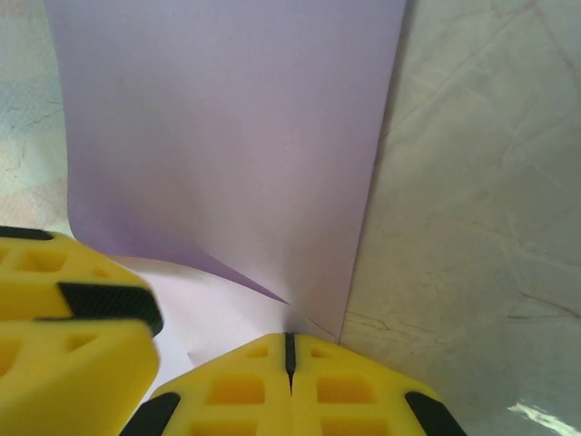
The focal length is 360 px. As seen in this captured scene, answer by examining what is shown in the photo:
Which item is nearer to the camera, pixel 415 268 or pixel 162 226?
pixel 415 268

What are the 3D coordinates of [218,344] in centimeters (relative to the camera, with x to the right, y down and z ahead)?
(-2.2, 4.1, 11.7)

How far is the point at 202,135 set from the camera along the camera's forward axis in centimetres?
8.1

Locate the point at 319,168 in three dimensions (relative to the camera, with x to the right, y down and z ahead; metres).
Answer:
(0.006, -0.010, 0.067)

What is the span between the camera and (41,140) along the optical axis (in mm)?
129

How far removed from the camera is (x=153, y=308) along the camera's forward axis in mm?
93

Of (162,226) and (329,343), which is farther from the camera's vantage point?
(162,226)

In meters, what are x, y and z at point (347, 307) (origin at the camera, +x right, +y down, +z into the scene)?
(0.013, 0.019, 0.078)

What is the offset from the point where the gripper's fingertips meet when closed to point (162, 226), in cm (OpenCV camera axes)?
(-3.9, -3.3, 1.4)

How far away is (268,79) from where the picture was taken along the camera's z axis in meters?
0.065

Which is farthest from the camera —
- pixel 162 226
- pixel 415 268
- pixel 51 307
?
pixel 162 226

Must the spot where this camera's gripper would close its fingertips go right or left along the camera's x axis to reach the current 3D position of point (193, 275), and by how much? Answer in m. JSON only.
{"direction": "left", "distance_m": 0.030}

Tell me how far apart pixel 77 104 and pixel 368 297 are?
0.326 feet

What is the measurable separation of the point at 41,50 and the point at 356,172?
103mm

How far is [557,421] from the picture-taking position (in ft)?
0.199

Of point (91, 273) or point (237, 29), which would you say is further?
point (91, 273)

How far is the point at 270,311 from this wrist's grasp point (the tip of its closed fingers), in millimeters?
12

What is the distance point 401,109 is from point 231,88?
35mm

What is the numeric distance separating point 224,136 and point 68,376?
0.054 metres

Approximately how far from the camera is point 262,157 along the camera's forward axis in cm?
7.4

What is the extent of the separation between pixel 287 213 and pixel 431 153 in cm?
3.2

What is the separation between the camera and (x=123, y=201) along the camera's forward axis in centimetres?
11.3

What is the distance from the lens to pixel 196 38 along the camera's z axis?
7.1 cm

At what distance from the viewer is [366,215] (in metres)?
0.066

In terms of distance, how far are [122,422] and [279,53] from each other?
3.22 inches

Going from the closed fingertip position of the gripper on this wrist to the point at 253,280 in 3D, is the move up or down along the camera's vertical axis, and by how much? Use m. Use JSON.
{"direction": "up", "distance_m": 0.019}

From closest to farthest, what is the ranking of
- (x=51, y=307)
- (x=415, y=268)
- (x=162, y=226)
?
(x=415, y=268), (x=51, y=307), (x=162, y=226)
